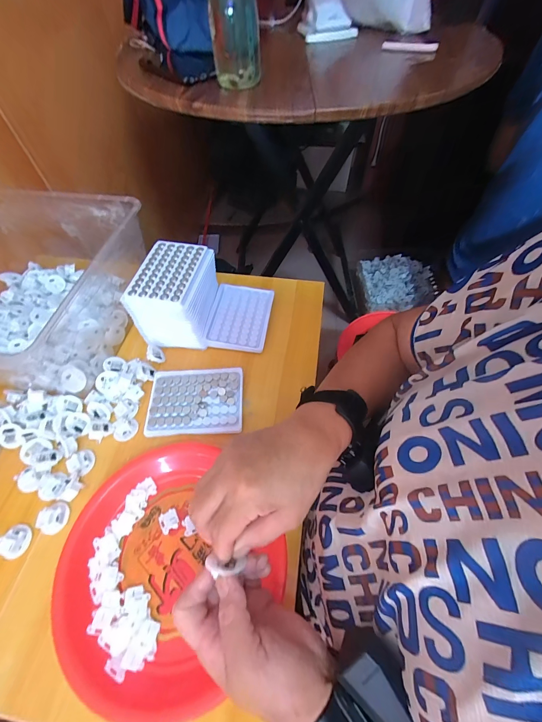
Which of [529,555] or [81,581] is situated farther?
[81,581]

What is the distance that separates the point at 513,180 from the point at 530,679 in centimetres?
73.3

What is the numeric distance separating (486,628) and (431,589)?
2.8 centimetres

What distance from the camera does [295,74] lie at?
1.804 ft

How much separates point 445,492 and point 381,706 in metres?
0.144

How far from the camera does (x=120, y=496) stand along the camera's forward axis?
350 mm

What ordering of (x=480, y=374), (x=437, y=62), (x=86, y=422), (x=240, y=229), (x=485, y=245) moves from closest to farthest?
(x=480, y=374)
(x=86, y=422)
(x=437, y=62)
(x=485, y=245)
(x=240, y=229)

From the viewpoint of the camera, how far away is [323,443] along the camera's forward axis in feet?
0.830

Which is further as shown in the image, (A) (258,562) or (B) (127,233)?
(B) (127,233)

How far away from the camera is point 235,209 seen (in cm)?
134.9

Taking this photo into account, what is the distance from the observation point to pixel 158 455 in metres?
0.368

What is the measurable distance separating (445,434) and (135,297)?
0.381 metres

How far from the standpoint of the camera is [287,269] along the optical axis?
1.330 meters

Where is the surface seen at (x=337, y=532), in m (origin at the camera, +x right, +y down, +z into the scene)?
(0.060, 0.153, 0.263)

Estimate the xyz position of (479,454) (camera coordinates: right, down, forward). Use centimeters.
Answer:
(12.5, 5.6, 17.7)

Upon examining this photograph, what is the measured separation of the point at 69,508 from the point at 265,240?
4.412 feet

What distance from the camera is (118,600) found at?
301 millimetres

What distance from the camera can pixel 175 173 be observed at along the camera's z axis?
1145 millimetres

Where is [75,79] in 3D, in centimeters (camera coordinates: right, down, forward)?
(-53.9, -77.8, 81.3)

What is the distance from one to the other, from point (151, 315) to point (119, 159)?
1.008m

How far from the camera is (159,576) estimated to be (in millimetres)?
314

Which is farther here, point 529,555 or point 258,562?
point 258,562

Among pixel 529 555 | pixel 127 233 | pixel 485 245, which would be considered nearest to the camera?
pixel 529 555
